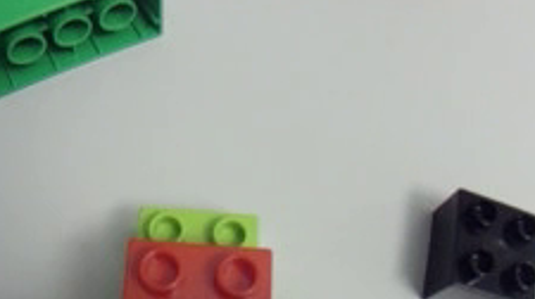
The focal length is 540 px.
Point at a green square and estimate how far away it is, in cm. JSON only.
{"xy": [162, 224], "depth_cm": 13.9}
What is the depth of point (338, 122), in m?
0.18
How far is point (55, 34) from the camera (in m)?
0.16
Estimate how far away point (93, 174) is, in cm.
16.4
